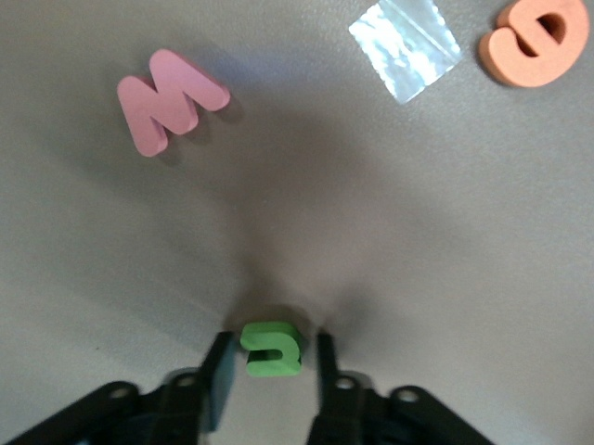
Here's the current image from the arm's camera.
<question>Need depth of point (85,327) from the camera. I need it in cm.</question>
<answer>15.8 cm</answer>
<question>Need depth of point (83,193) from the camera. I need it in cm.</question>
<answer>13.5 cm</answer>
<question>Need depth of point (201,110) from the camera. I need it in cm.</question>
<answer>12.2 cm</answer>
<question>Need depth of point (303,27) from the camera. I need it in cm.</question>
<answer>11.1 cm</answer>
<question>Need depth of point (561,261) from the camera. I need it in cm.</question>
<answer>13.6 cm</answer>
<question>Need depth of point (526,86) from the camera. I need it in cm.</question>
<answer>10.9 cm</answer>
